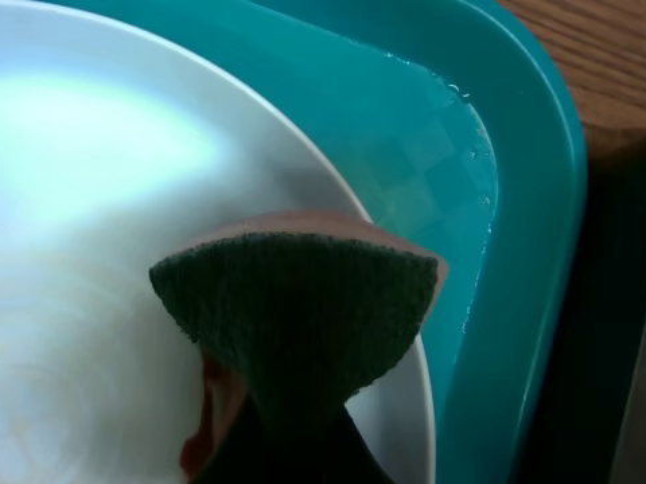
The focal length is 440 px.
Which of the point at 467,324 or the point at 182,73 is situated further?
the point at 467,324

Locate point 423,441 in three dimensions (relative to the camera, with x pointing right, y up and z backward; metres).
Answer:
(0.023, -0.047, -0.104)

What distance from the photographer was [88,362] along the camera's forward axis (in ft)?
0.334

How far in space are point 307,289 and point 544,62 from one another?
89 millimetres

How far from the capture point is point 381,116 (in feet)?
0.394

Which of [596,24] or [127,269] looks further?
[596,24]

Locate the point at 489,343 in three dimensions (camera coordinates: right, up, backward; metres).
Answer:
(0.042, -0.026, -0.115)

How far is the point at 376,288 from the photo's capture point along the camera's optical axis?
6.8cm

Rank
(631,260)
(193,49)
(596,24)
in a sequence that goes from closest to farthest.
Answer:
(631,260) → (193,49) → (596,24)

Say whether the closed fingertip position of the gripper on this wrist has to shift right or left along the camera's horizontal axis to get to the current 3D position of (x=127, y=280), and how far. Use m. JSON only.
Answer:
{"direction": "left", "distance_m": 0.041}

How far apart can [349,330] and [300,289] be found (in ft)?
0.033

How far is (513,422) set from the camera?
106mm

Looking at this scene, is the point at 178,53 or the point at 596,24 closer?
the point at 178,53

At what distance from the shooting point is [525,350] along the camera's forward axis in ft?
0.357

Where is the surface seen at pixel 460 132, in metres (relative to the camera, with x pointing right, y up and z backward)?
(0.038, 0.030, -0.123)

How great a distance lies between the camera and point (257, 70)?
4.54 inches

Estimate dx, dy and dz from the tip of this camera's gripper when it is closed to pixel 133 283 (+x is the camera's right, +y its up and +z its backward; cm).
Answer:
(-4.0, 2.4, -1.0)

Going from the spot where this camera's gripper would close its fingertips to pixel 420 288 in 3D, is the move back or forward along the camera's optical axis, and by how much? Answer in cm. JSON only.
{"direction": "back", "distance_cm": 2.2}

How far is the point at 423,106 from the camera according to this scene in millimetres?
122

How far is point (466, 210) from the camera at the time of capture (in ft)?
0.401

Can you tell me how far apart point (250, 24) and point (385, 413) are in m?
0.107

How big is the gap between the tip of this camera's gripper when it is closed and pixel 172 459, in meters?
0.036

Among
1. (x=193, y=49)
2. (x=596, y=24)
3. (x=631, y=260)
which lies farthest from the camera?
(x=596, y=24)

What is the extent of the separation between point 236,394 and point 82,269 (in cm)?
4.9

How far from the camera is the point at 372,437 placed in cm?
11.0

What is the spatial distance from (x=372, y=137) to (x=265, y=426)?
80 mm
